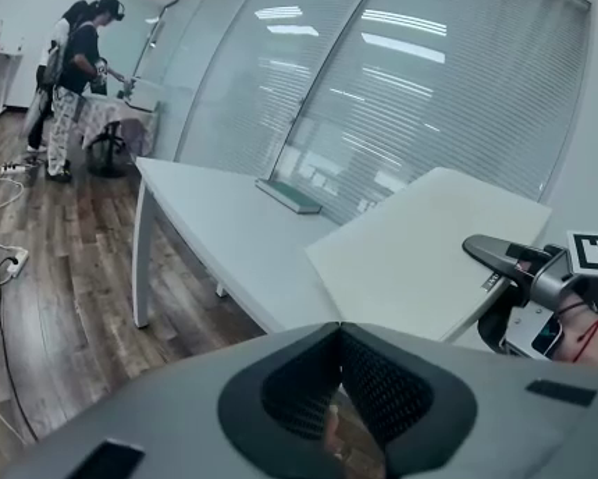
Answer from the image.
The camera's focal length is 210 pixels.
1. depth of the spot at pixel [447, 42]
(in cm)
approx. 49.6 centimetres
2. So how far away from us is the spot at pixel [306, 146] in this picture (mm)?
approx. 910 millimetres
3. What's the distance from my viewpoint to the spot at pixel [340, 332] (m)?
approx. 0.102 metres
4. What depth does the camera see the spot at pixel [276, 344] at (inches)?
approx. 3.6 inches
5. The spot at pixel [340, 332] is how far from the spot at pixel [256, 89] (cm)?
approx. 133.4 centimetres
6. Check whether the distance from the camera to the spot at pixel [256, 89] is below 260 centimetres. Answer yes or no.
yes
